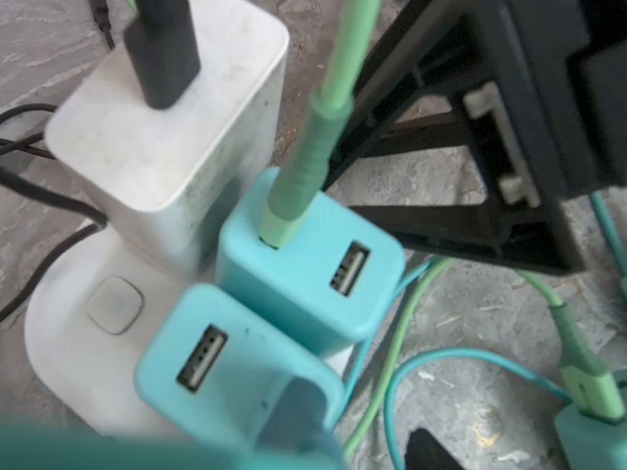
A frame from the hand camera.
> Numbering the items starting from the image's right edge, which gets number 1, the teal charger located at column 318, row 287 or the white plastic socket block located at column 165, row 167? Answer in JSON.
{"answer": "the teal charger"}
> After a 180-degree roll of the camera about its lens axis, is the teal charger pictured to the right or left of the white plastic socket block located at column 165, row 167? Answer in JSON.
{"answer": "left"}
